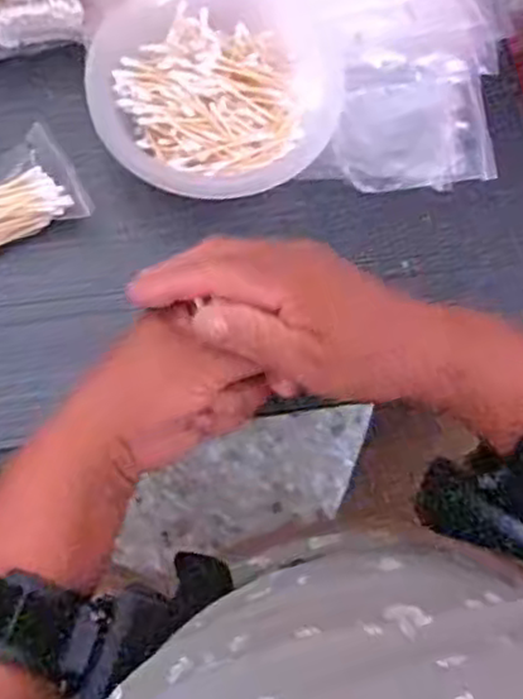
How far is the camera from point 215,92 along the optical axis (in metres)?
0.50

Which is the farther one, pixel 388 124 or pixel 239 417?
pixel 388 124

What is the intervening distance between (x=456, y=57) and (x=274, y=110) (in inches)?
6.04

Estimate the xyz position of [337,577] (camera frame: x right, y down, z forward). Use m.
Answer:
(0.034, 0.102, 0.359)

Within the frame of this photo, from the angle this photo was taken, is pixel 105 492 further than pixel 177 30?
No

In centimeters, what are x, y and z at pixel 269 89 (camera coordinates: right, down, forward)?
(0.6, -18.1, 51.5)

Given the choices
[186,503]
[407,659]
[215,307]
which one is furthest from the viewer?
[186,503]

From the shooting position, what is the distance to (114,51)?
0.50 metres

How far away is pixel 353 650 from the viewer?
292 mm

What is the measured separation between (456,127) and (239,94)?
165 millimetres

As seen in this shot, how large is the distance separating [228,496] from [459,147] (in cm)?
56.9

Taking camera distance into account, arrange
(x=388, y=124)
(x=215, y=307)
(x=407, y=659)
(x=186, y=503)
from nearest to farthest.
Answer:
(x=407, y=659) < (x=215, y=307) < (x=388, y=124) < (x=186, y=503)

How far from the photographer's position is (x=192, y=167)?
1.662 feet

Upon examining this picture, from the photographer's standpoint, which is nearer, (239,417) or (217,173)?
(239,417)

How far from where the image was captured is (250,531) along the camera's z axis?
970mm

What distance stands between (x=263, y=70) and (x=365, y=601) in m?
0.36

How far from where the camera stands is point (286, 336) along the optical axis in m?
0.35

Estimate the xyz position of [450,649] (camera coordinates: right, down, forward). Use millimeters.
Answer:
(66, 105, 282)

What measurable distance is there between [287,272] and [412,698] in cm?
18.5

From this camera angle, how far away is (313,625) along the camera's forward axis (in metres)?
0.33

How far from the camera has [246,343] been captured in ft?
1.15

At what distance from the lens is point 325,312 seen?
0.36 metres

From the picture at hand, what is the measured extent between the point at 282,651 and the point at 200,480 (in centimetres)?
68.1
